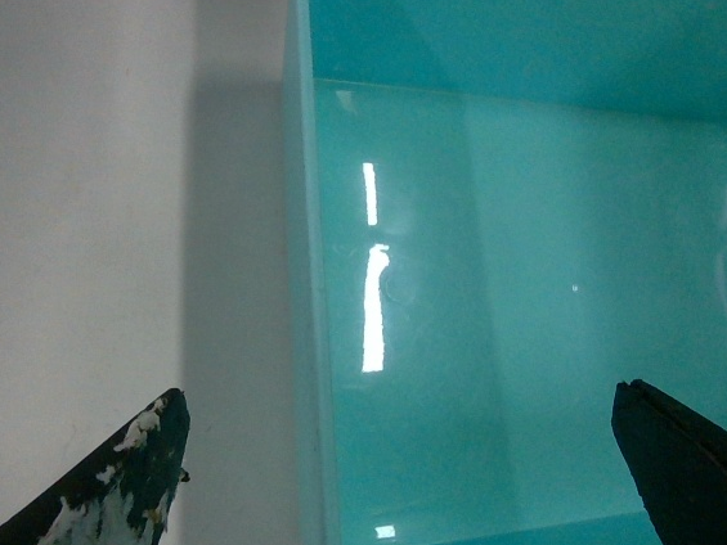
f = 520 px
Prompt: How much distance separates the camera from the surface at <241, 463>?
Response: about 20.2 cm

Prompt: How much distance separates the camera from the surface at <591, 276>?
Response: about 27.4 cm

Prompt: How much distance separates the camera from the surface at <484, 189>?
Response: about 27.0 cm

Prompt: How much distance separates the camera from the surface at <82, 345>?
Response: about 20.0 cm

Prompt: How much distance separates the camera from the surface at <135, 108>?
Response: about 23.5 cm

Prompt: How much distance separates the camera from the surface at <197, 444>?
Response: about 19.8 cm

